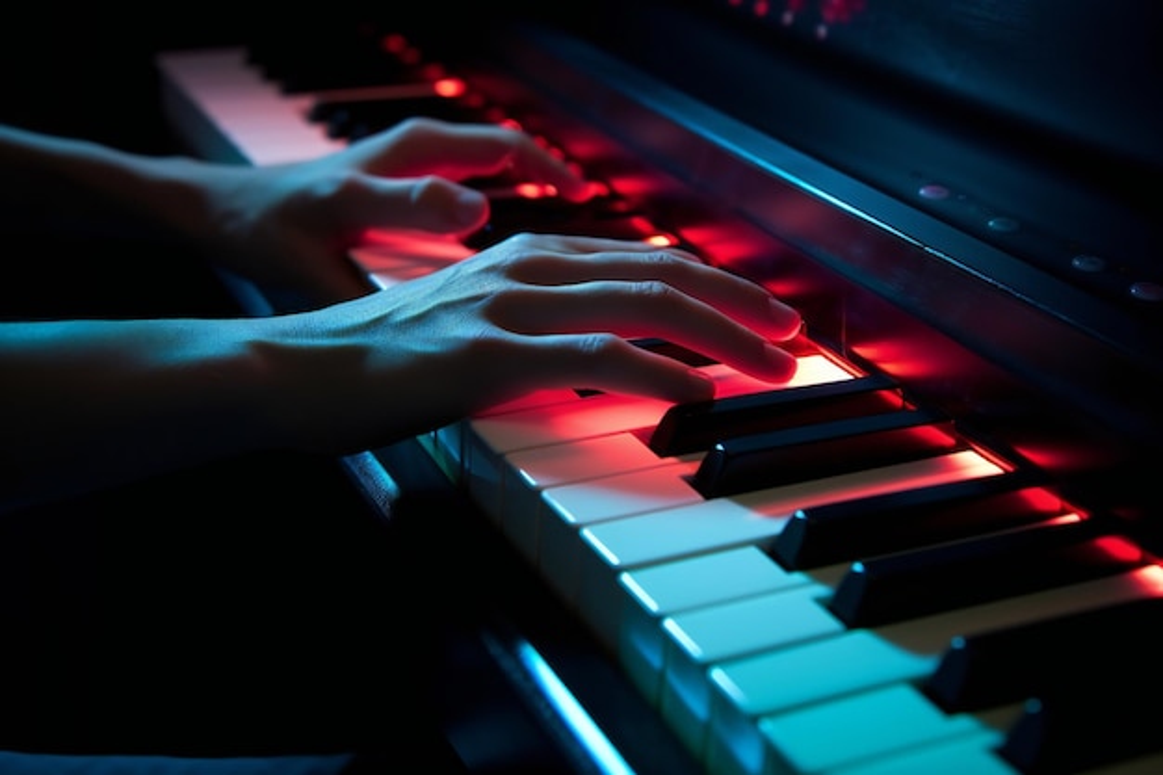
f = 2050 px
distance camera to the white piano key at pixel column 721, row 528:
56.8 centimetres
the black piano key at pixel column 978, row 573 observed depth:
54.9 centimetres
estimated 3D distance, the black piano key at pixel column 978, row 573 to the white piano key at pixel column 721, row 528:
7.1 centimetres
